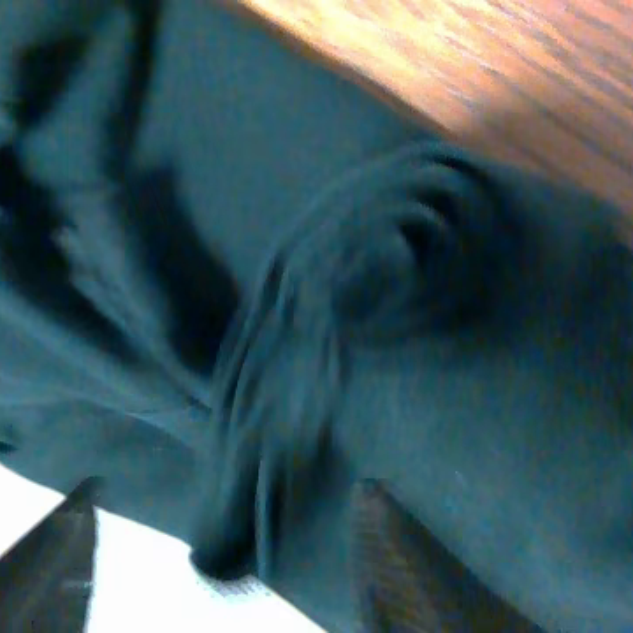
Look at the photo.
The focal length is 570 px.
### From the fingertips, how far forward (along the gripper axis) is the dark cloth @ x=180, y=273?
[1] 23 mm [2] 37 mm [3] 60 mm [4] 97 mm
4

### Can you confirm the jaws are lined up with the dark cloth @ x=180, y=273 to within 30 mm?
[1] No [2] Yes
2

